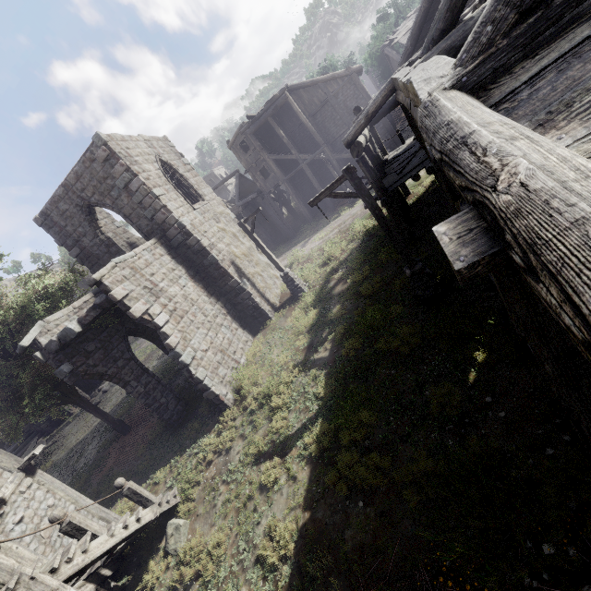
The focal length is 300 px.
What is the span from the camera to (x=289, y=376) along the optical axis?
1153cm

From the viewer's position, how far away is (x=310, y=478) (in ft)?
23.7

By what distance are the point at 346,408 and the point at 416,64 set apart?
25.2 ft

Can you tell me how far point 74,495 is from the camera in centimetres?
946

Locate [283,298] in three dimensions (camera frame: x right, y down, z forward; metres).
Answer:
(-0.69, 0.19, 17.73)

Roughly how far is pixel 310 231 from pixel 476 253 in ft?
87.2

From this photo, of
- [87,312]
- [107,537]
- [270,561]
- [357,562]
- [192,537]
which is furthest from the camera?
[87,312]

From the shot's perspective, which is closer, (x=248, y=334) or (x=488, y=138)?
(x=488, y=138)

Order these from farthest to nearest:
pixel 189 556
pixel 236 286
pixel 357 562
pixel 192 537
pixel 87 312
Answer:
pixel 236 286 > pixel 87 312 > pixel 192 537 > pixel 189 556 > pixel 357 562

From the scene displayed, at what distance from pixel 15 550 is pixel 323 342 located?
10000mm

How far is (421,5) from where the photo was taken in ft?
38.1

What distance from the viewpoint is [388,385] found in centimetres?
771

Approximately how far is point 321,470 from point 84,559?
504 cm

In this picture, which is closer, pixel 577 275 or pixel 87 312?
pixel 577 275

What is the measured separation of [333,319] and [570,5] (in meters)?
11.0

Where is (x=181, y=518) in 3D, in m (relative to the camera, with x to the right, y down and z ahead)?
(-3.53, 6.91, 9.16)

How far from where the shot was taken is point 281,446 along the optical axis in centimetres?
880

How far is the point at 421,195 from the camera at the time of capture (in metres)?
16.9

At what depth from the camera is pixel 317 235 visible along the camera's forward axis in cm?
2428

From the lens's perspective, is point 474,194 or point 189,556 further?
point 189,556

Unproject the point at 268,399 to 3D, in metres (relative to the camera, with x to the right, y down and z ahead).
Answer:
(-1.02, 3.88, 11.03)

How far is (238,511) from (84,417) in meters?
22.2

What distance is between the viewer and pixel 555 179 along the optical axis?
108cm
